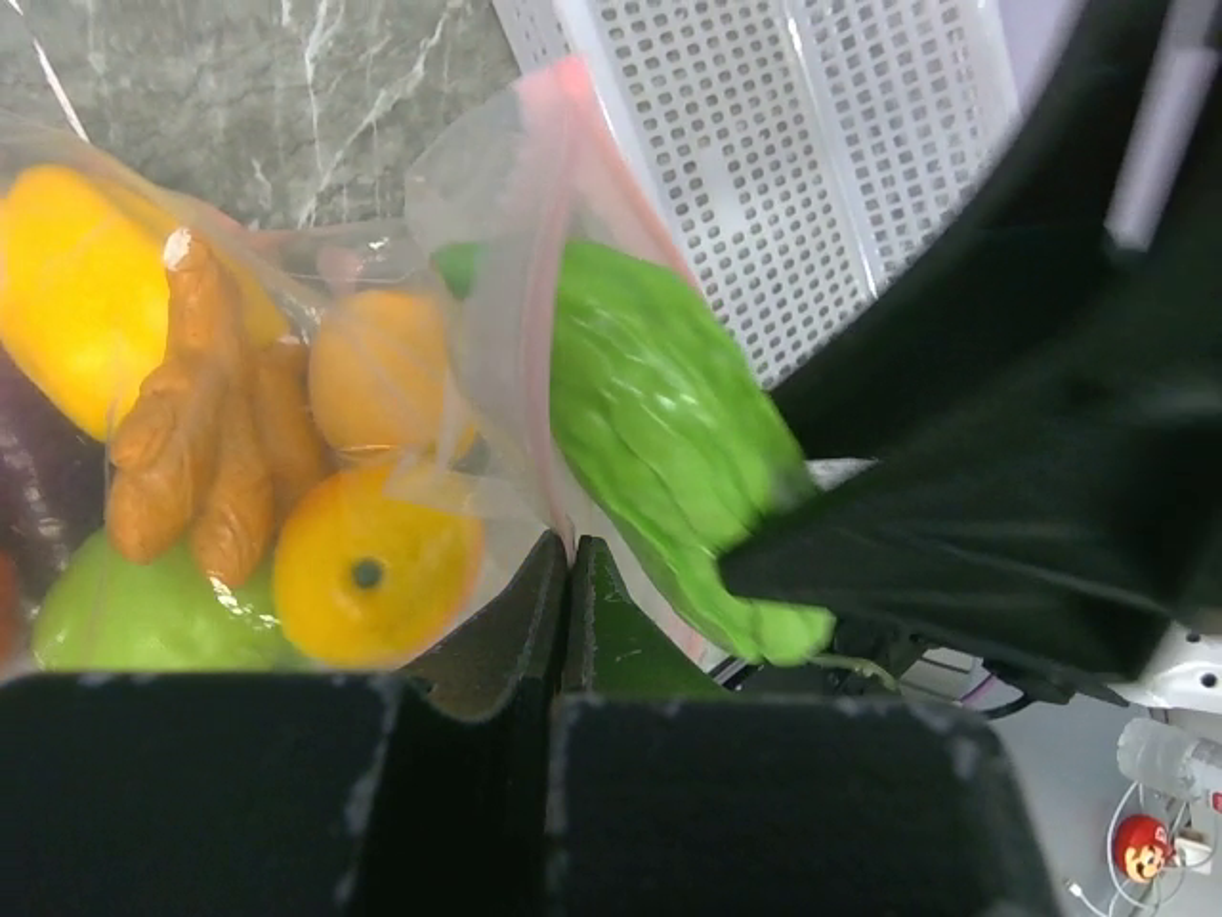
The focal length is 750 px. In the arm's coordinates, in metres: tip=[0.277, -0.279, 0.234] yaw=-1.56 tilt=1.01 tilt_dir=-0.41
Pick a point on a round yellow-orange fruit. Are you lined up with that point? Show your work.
Round yellow-orange fruit: pixel (375, 572)
Where the gripper would land if lowered vertically: (421, 521)
Gap right in the image: about -0.013 m
Gap up in the image: about -0.015 m
Image right, in the arm's axes = (cos(yaw), sin(yaw)) = (cos(-1.56), sin(-1.56)) = (0.011, -1.000)
Image up, in the arm's axes = (-sin(yaw), cos(yaw)) = (1.000, 0.011)
Move = gap right * image right + gap up * image up = -0.013 * (0.011, -1.000) + (-0.015) * (1.000, 0.011) = (-0.015, 0.013) m
Goal = tip + move = (0.277, -0.279) + (-0.015, 0.013) = (0.262, -0.266) m
Distance to move = sqrt((-0.015)^2 + 0.013^2) = 0.01985 m
Lined up (within 0.02 m)? 0.01985 < 0.02, so yes
